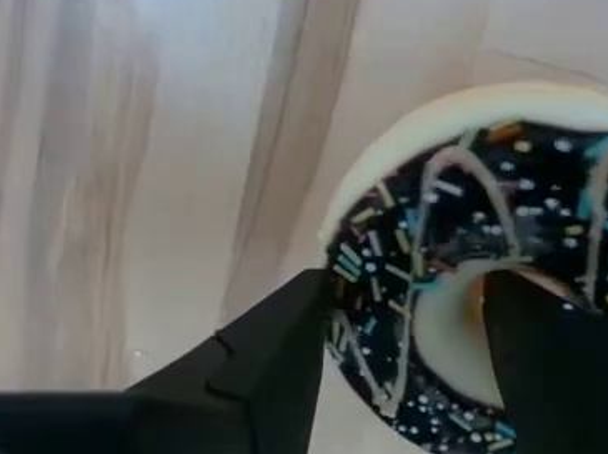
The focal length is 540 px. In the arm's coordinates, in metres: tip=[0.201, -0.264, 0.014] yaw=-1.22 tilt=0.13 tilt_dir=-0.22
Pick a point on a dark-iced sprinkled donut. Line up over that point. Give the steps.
Dark-iced sprinkled donut: pixel (568, 215)
Spot straight below the gripper: (410, 297)
Offset right in the picture ≈ 0.025 m
Offset up in the picture ≈ 0.021 m
Picture right, in the arm's axes = (cos(yaw), sin(yaw)) = (cos(-1.22), sin(-1.22)) = (0.344, -0.939)
Picture up, in the arm's axes = (-sin(yaw), cos(yaw)) = (0.939, 0.344)
Move = offset right × picture right + offset up × picture up = 0.025 × (0.344, -0.939) + 0.021 × (0.939, 0.344) = (0.028, -0.016) m
New position = tip + move = (0.201, -0.264) + (0.028, -0.016) = (0.229, -0.280) m
Distance to move = √(0.028² + (-0.016)²) = 0.032 m
Lined up already (within 0.02 m)? 0.032 ≥ 0.02, so no
